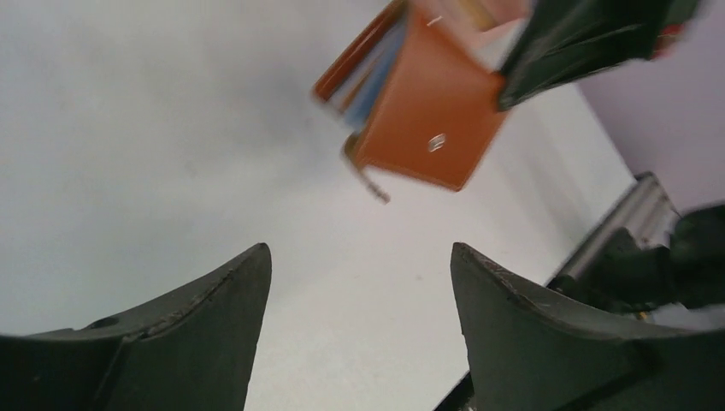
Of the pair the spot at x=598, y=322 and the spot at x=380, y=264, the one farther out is the spot at x=380, y=264.
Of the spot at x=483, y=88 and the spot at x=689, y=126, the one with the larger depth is the spot at x=689, y=126.
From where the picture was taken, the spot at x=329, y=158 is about 31 centimeters away.
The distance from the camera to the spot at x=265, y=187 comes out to 27 centimeters.
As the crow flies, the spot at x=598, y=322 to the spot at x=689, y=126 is 72 centimeters.
